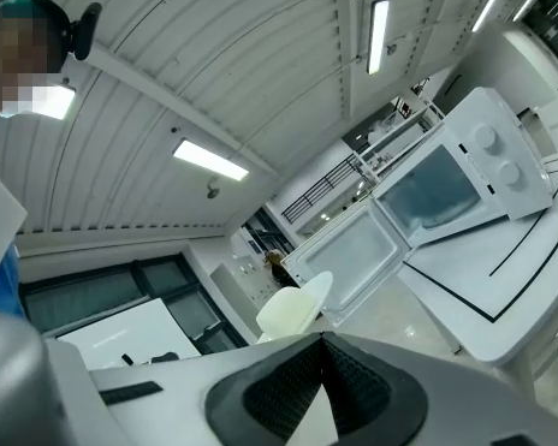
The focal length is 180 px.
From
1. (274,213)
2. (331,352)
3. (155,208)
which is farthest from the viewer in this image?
(274,213)

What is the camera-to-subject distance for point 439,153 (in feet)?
0.970

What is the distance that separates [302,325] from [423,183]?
46.1cm

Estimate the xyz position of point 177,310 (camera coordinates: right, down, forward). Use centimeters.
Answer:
(-166.7, 132.1, 261.3)

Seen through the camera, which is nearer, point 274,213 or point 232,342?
point 232,342

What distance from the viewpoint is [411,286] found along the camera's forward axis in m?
0.338

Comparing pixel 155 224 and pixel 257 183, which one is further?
pixel 257 183

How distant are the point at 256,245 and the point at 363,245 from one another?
427.8 cm

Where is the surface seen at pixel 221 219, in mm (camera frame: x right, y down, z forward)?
(-1309, -93, 4231)

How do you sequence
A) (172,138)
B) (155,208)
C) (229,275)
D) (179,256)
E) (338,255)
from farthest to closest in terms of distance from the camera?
(179,256)
(229,275)
(155,208)
(172,138)
(338,255)

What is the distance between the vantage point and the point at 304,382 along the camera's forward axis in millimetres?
76

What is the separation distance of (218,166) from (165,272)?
7.107 feet

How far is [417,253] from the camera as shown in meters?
0.458

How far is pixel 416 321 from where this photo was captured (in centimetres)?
106.8

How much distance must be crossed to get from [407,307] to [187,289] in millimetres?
3345

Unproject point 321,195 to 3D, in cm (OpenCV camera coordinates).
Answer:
(94.9, -64.2, 403.8)

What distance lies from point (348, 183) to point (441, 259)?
3.789 m

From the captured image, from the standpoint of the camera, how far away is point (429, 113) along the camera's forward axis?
8.434ft

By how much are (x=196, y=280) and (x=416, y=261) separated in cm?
360.5

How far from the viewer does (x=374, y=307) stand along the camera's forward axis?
6.138 ft

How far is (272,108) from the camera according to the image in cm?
238.6

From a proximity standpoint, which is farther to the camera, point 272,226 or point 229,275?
point 272,226

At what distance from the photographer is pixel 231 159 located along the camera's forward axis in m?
2.536
